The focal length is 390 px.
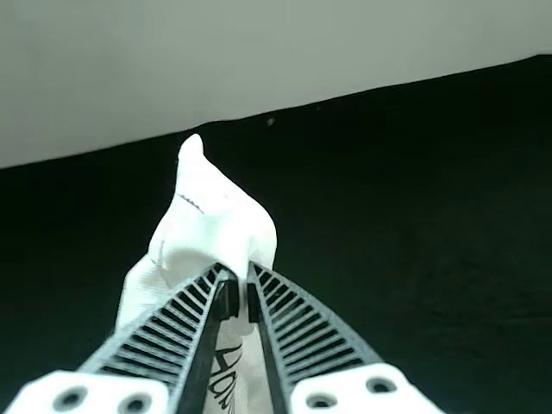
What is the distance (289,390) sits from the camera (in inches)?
3.02

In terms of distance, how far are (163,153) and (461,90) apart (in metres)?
0.407

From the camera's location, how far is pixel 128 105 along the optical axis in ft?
1.752

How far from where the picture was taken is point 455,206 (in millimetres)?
405

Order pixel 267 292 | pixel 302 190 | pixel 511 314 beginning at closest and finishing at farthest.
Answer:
pixel 267 292 < pixel 511 314 < pixel 302 190

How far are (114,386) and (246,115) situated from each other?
52.0cm

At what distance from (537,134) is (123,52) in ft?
1.614

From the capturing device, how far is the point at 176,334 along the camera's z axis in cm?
9.6

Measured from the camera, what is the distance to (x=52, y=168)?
1.841ft

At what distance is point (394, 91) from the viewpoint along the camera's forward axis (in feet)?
1.769

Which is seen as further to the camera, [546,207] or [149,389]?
[546,207]

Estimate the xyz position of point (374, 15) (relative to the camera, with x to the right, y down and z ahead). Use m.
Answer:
(0.131, -0.225, 0.478)

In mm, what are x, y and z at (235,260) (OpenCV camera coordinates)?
(-10, 20, 132)

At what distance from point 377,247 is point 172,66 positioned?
336 millimetres

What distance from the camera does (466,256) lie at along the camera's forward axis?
1.212 ft

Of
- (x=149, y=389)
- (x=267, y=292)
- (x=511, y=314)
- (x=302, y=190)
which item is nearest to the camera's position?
(x=149, y=389)

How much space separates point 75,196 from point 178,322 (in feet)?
1.556

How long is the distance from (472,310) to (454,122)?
24.5cm

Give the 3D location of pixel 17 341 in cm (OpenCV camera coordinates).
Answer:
(-25.0, 14.0, 39.4)

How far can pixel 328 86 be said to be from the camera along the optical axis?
0.550 metres

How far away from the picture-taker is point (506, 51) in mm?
537

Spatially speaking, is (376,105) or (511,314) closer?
(511,314)

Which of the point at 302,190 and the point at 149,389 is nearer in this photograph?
the point at 149,389
